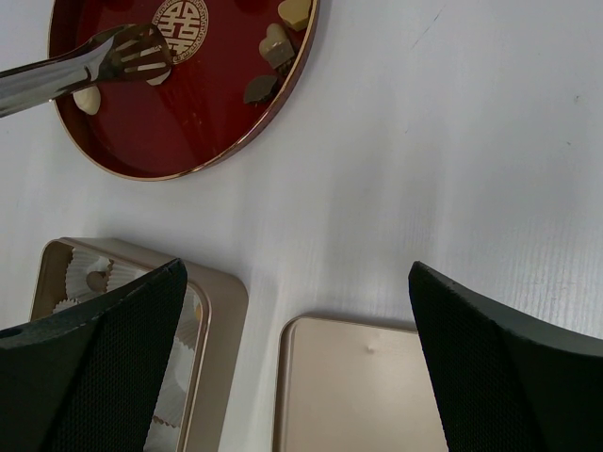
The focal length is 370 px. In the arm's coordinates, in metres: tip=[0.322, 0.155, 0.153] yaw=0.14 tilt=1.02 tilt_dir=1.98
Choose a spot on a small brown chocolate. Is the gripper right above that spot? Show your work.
Small brown chocolate: at (262, 88)
Where the gripper would land: (369, 265)
Error right in the image ≈ -0.083 m
Error up in the image ≈ 0.142 m
Image right, in the arm's axes = (cos(yaw), sin(yaw)) = (cos(0.14), sin(0.14)) = (0.990, 0.140)
Image up, in the arm's axes = (-sin(yaw), cos(yaw)) = (-0.140, 0.990)
Move = error right * image right + error up * image up = -0.083 * (0.990, 0.140) + 0.142 * (-0.140, 0.990) = (-0.102, 0.129) m
Goal = tip + move = (0.322, 0.155) + (-0.102, 0.129) = (0.220, 0.284) m
Length of the move = sqrt((-0.102)^2 + 0.129^2) = 0.164 m
Lined up (within 0.02 m)? 0.164 >= 0.02, so no
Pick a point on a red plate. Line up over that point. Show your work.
Red plate: at (166, 131)
Where the gripper would land: (369, 265)
Error right in the image ≈ -0.191 m
Error up in the image ≈ 0.123 m
Image right, in the arm's axes = (cos(yaw), sin(yaw)) = (cos(0.14), sin(0.14)) = (0.990, 0.140)
Image up, in the arm's axes = (-sin(yaw), cos(yaw)) = (-0.140, 0.990)
Move = error right * image right + error up * image up = -0.191 * (0.990, 0.140) + 0.123 * (-0.140, 0.990) = (-0.206, 0.095) m
Goal = tip + move = (0.322, 0.155) + (-0.206, 0.095) = (0.116, 0.250) m
Length of the move = sqrt((-0.206)^2 + 0.095^2) = 0.227 m
Lined up before moving (within 0.02 m)? 0.227 >= 0.02, so no
